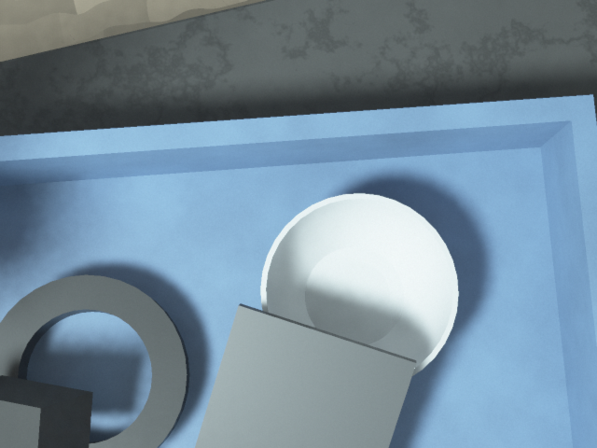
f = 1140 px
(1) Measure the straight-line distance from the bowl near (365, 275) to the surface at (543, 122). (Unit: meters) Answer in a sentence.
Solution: The actual distance between the bowl near (365, 275) and the surface at (543, 122) is close to 0.139 meters.
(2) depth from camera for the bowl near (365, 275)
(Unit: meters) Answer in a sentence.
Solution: The bowl near (365, 275) lies at roughly 0.678 meters from the camera.
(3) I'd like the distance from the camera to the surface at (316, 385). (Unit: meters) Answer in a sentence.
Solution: From where the picture was taken, the surface at (316, 385) is about 0.623 meters away.
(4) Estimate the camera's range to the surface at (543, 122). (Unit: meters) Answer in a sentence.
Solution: The distance from the camera to the surface at (543, 122) is 0.624 meters.
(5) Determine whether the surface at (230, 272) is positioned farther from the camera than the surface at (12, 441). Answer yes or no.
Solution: Yes
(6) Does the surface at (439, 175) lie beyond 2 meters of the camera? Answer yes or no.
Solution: No
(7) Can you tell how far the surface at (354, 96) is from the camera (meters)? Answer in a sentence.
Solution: The surface at (354, 96) lies at roughly 0.700 meters from the camera.
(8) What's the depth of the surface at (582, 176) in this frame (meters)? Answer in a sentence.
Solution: From where the picture was taken, the surface at (582, 176) is about 0.621 meters away.
